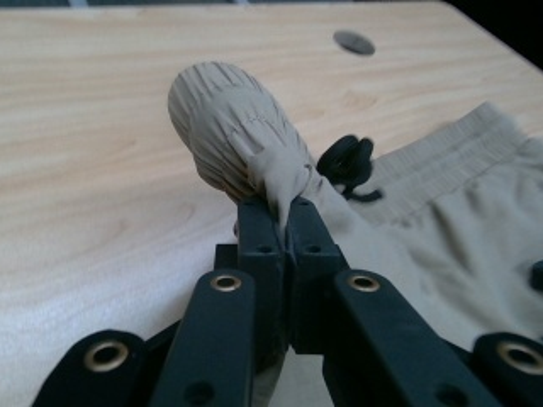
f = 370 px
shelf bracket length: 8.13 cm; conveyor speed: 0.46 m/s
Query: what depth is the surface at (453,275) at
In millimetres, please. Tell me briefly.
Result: Looks like 249 millimetres.
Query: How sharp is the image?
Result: Somewhat soft and slightly blurry
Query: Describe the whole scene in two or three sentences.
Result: A black gripper is pinching a piece of beige fabric that looks like a garment with an elastic waistband and a black drawstring. The fabric lies partly on a light wood-grain table, with a bunched part sticking up beyond the gripper's fingers. A round grey disc is set in the tabletop near the far side.
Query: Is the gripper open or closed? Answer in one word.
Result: Closed
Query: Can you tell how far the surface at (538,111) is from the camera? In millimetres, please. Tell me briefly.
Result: The camera is 435 millimetres from the surface at (538,111).
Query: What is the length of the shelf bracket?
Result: 8.13 cm
